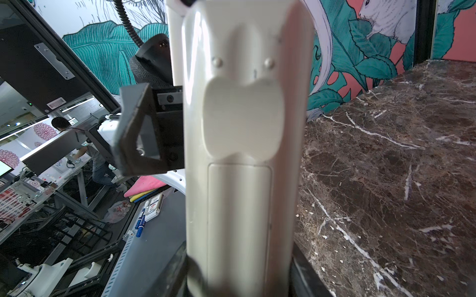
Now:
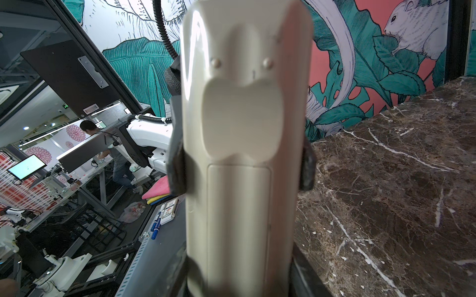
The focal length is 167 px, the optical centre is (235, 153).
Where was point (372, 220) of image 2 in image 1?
[350, 199]
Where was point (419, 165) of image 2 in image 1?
[391, 144]
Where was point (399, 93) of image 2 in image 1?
[373, 77]
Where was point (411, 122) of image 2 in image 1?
[384, 105]
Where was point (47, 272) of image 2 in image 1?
[23, 282]
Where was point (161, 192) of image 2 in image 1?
[144, 189]
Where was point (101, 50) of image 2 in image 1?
[61, 36]
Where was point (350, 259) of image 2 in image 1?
[331, 237]
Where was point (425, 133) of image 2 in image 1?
[396, 114]
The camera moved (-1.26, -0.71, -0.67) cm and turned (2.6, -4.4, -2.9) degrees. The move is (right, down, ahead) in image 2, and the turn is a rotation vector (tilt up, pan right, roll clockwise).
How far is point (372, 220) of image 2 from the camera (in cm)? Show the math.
Same point in image 1: (350, 199)
Lens distortion: small
Corrected for the turn = (350, 199) rotated by (-2.6, 4.4, 2.9) degrees = (369, 217)
Shift in x = 369 − 372 = -3 px, too small to triangulate
Estimated depth ≈ 33.8 cm
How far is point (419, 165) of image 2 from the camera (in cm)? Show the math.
Same point in image 1: (391, 144)
Lens distortion: small
Corrected for the turn = (391, 144) rotated by (-2.6, 4.4, 2.9) degrees = (417, 160)
Shift in y = 160 − 165 = -5 px, too small to triangulate
Estimated depth ≈ 37.5 cm
